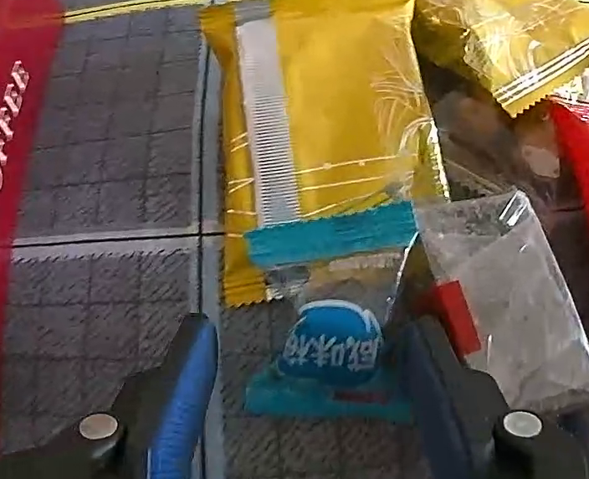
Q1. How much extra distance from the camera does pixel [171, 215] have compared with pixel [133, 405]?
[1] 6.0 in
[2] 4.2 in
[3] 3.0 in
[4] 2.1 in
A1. 3

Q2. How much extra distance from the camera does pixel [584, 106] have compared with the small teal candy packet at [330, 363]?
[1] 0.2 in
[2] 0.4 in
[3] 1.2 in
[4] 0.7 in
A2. 3

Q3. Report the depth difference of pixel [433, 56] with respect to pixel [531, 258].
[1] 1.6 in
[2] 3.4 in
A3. 1

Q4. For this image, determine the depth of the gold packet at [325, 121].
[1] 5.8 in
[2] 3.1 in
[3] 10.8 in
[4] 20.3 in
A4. 1

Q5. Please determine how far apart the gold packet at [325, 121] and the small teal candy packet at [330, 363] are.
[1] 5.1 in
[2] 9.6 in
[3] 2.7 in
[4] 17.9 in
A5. 3

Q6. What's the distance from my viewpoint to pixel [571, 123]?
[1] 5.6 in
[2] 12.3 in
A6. 1

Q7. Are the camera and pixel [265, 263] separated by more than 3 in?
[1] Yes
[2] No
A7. 1

